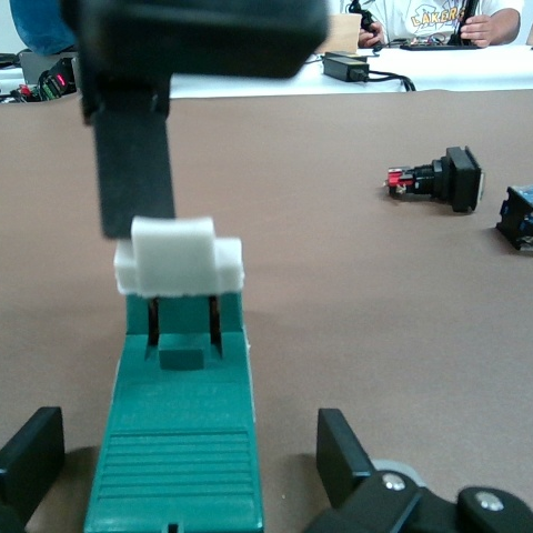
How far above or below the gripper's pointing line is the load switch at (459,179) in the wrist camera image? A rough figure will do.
up: 11 centimeters
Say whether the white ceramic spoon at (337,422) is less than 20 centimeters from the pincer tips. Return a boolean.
not visible
